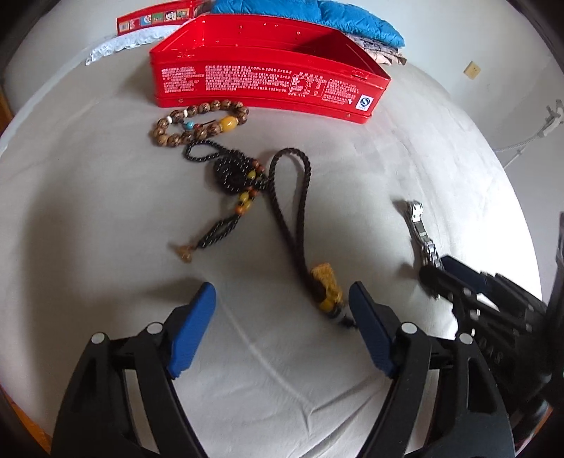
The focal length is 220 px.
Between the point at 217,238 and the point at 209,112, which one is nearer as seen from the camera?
the point at 217,238

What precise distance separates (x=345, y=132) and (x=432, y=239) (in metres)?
0.14

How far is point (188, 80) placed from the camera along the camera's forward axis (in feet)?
0.51

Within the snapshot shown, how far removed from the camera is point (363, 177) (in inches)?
7.23

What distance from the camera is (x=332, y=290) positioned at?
13.1 centimetres

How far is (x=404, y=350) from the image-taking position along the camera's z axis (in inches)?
2.42

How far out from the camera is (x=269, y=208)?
0.15 metres

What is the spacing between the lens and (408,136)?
241mm

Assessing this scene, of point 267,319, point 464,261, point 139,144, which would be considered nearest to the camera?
point 267,319

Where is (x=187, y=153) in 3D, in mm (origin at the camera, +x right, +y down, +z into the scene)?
(-78, -63, 154)

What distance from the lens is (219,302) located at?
11.9 centimetres

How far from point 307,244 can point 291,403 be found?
10.5 centimetres

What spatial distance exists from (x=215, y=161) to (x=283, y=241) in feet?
0.26

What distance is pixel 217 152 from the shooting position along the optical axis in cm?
16.1

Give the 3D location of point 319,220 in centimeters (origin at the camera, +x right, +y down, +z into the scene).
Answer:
(2.6, -0.9, 15.5)

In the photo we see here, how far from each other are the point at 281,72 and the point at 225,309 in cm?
20.1

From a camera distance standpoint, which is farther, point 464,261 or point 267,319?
point 464,261

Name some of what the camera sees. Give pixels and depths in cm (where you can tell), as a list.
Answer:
- red tin (261,80): 17.0 cm
- corded pendant (328,285): 13.3 cm
- pale bed sheet (88,197)
